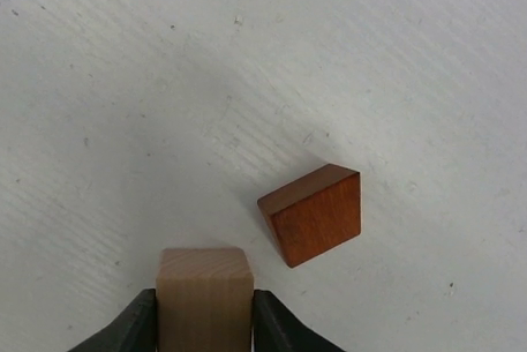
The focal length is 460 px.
Question: To stop the pale tan cube near (204, 284) from being pushed sideways into the reddish-brown block near (314, 212), which side of the pale tan cube near (204, 284) should a stopper go on, left or right, as the camera sees it?
Answer: Right

Question: If the pale tan cube near (204, 284) were nudged slightly to the right from the camera's view, would the pale tan cube near (204, 284) and the reddish-brown block near (314, 212) end up further apart or closer together?
Answer: Closer together

Question: Were the photo printed and hung upside down on a wall, which of the pale tan cube near (204, 284) or the reddish-brown block near (314, 212) would be seen nearer the floor?
Answer: The reddish-brown block

